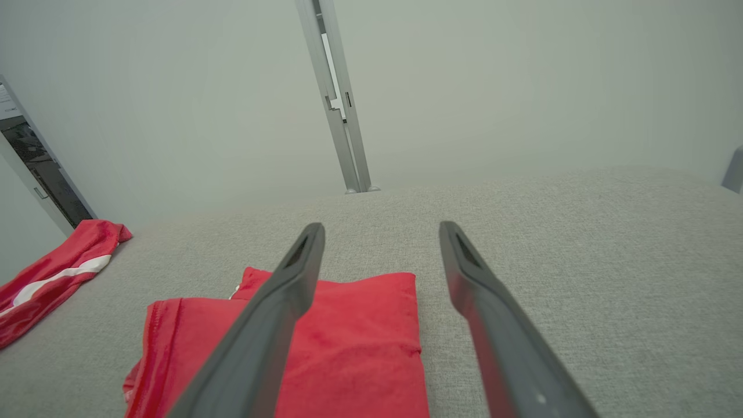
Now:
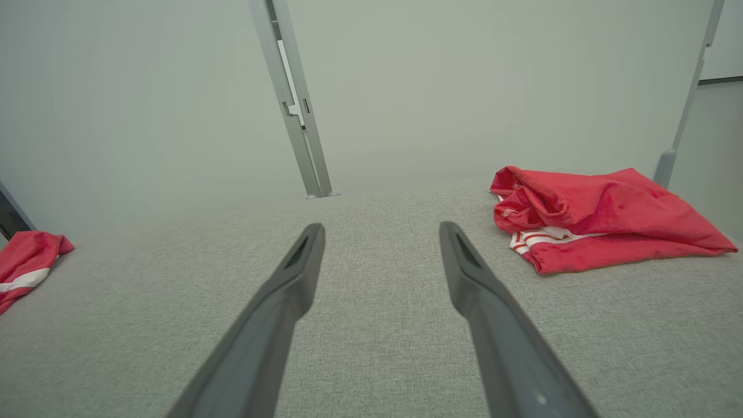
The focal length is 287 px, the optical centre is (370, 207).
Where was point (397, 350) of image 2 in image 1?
[459, 357]
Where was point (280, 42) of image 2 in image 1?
[324, 35]
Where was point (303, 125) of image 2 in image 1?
[344, 119]
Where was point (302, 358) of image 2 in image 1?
hidden
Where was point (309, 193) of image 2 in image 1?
[348, 187]
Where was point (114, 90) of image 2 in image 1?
[167, 87]
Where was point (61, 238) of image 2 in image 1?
[121, 227]
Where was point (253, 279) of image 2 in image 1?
hidden
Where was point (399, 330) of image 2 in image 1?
[459, 335]
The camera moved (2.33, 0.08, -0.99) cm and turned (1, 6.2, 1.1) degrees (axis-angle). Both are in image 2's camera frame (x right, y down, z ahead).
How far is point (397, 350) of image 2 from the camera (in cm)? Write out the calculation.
In image 1: (459, 357)
Lens distortion: small
Without the rotation = (459, 357) rotated by (-1, -6.2, -1.1) degrees = (429, 358)
Parallax in x = 429 - 397 = 32 px
Pixels from centre = 429 - 370 = 59 px
Depth = (focal length × move right - pixels from centre × move ahead) / parallax = (287 × 2.33 - 59 × (-0.99)) / 32 = (668.71 - (-58.41)) / 32 = 727.12 / 32 = 22.7 cm
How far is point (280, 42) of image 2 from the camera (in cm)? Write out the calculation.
In image 1: (324, 35)
Lens distortion: small
Without the rotation = (324, 35) rotated by (-1, -6.2, -1.1) degrees = (289, 39)
Parallax in x = 289 - 280 = 9 px, too small to triangulate
Depth by eye ≈ 67.3 cm
